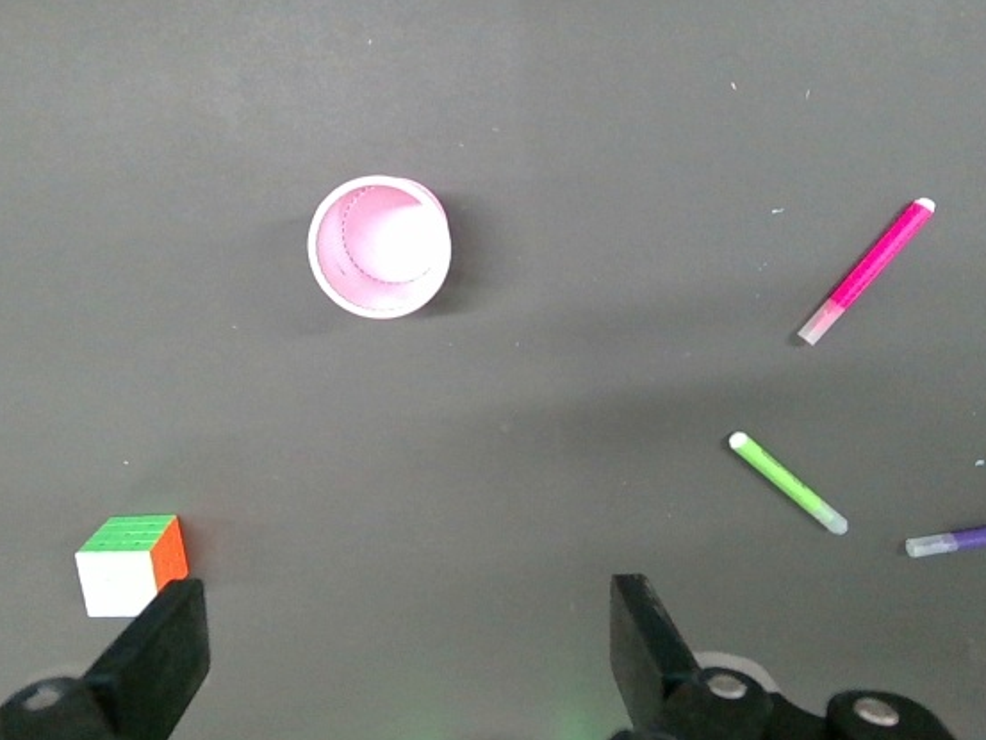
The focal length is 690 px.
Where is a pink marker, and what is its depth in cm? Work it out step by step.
Location: (867, 270)
Endpoints: (804, 338), (930, 200)
Size in the image = √((930 − 804)² + (338 − 200)²) = 187 px
Real size ≈ 13.4 cm
Distance = focal length × real size ÷ size in the image = 690 × 13.4 ÷ 187 = 49.4 cm
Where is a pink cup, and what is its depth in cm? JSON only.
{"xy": [380, 246], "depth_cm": 52.5}
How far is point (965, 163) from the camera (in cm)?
50.7
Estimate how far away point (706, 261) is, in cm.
53.1
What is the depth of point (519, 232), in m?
0.526
